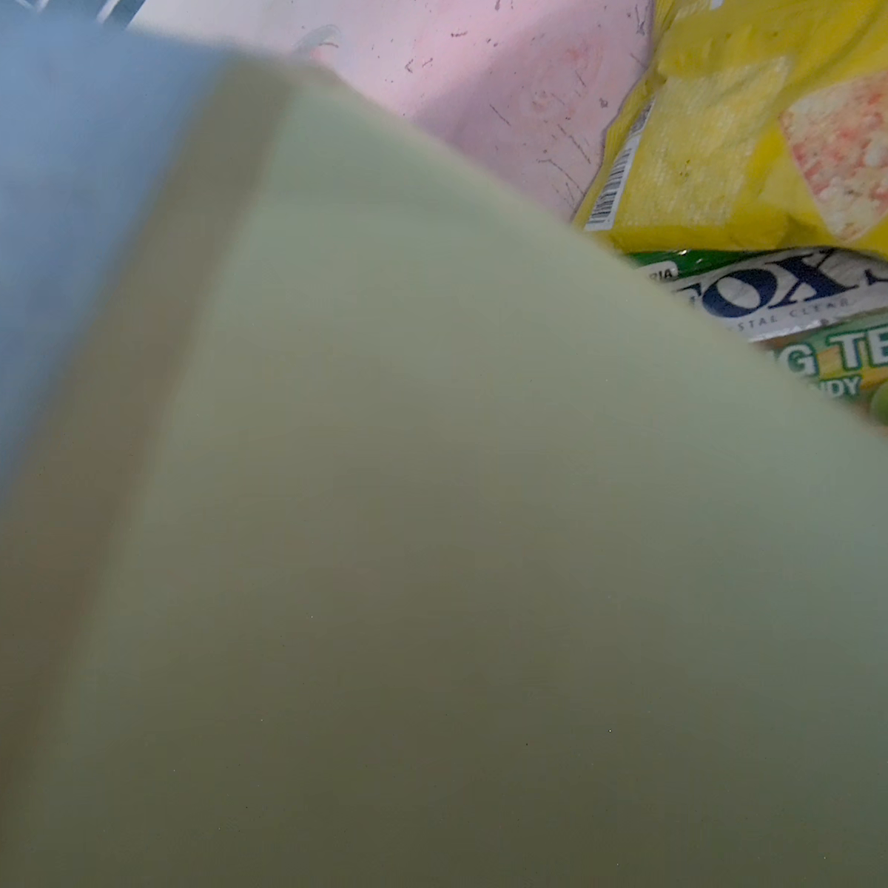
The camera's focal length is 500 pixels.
### In which lateral direction, left or right, does the yellow pack sit relative to the gripper?
right

### According to the camera on the gripper, do we move up or down to point at the yellow pack?
up

### In the direction the gripper is pointing, how far off is the yellow pack in cm?
10

